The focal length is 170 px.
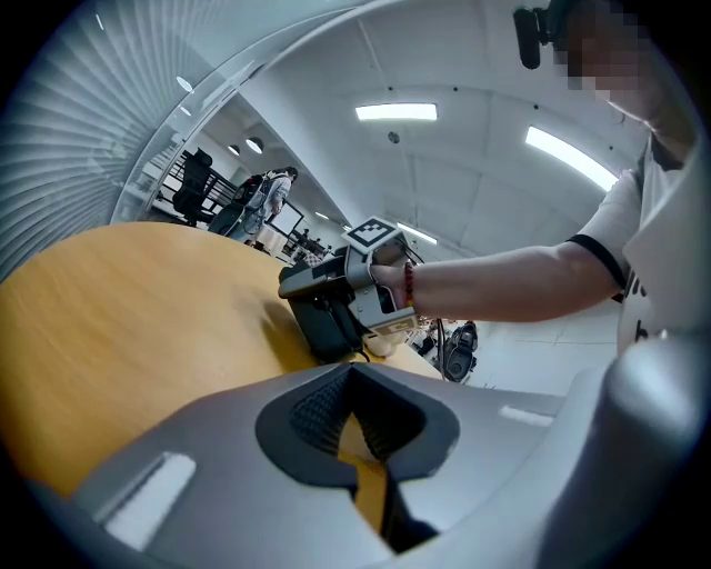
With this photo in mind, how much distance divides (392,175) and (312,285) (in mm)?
4634

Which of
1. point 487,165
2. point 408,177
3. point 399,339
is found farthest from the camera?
point 408,177

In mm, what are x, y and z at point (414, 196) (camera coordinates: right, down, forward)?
(1664, -2362, 4062)

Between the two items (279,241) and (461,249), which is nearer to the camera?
(279,241)

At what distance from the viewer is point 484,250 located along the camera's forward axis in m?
3.965

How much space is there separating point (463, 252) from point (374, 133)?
4.102 metres

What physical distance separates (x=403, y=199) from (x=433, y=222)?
114.9 cm

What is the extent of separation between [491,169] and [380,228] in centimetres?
339.2

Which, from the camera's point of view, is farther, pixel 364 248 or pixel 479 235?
pixel 479 235

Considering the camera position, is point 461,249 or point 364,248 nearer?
point 364,248

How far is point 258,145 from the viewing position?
2894 millimetres

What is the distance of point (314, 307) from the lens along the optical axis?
0.729ft

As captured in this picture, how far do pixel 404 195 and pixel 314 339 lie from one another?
16.437ft

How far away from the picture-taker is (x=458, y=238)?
14.530 ft

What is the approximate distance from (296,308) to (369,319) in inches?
4.19

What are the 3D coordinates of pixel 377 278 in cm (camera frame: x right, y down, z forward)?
(3.0, -0.7, 21.0)

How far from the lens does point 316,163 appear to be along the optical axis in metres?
2.902

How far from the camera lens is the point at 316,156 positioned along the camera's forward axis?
280.7 centimetres

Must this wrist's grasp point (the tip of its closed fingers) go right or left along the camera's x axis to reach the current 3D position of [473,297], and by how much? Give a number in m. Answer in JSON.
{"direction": "right", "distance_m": 0.123}

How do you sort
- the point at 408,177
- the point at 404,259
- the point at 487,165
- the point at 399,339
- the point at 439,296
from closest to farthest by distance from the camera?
the point at 439,296
the point at 404,259
the point at 399,339
the point at 487,165
the point at 408,177

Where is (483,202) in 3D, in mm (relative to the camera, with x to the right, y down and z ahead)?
(2668, -1653, 2710)

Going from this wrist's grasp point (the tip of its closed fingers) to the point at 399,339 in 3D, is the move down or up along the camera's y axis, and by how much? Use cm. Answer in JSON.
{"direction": "down", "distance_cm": 7.1}

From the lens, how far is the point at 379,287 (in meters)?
0.202

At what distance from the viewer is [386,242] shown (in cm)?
21.6

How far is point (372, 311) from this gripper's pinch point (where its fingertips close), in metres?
0.082

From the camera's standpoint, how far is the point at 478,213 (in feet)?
10.117

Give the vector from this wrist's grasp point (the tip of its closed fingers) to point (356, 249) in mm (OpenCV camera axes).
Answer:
(-4, -98, 106)
